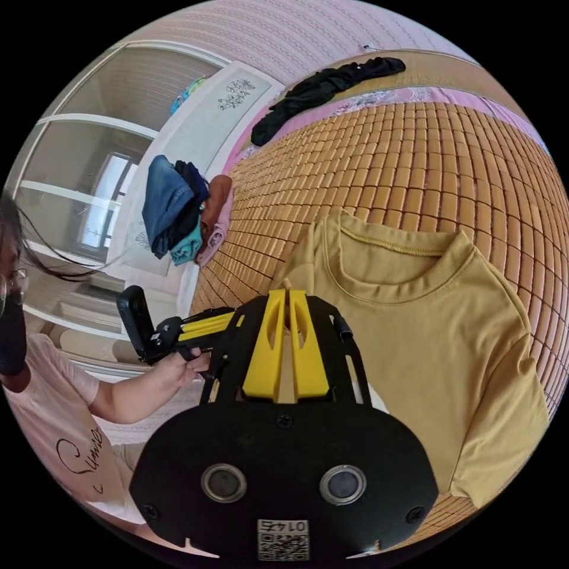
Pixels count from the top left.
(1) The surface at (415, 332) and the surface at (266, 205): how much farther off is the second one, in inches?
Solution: 10.4 inches.
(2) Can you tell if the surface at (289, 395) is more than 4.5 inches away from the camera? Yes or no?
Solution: Yes.
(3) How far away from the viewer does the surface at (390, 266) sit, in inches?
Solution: 6.7 inches.
